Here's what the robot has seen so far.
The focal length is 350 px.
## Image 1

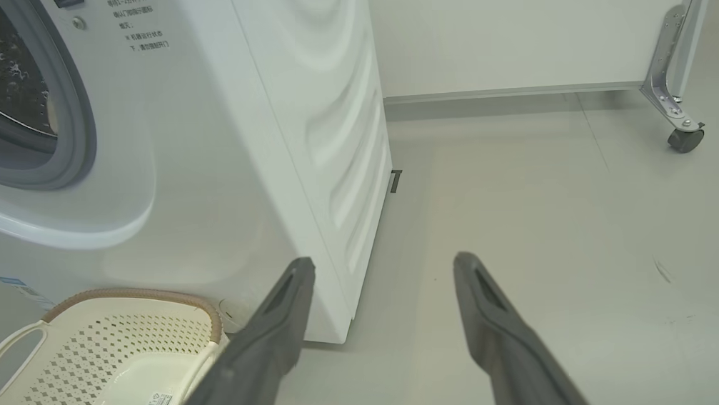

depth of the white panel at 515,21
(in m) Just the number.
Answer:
0.751
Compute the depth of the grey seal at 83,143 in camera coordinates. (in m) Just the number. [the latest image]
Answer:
0.333
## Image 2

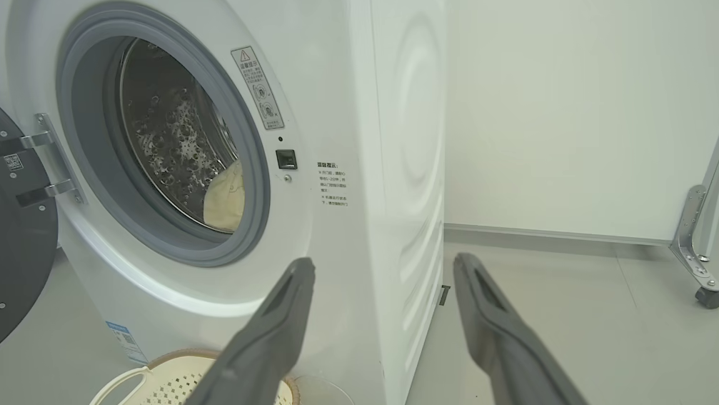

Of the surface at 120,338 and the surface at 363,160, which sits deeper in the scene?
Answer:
surface at 120,338
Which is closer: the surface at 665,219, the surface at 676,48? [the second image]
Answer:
surface at 676,48
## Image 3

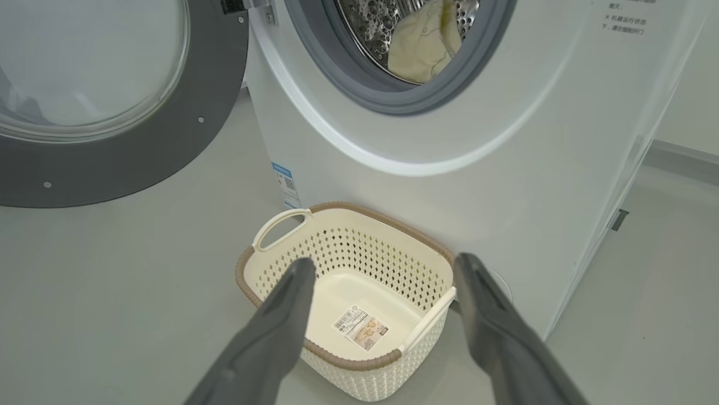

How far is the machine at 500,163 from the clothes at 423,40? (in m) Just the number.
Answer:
0.254
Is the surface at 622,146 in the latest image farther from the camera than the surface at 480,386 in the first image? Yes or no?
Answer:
No
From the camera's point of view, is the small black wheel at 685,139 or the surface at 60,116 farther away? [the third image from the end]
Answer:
small black wheel at 685,139
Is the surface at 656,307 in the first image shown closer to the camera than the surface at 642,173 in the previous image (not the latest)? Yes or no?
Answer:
Yes
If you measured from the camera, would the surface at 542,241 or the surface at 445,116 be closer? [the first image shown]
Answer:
surface at 542,241
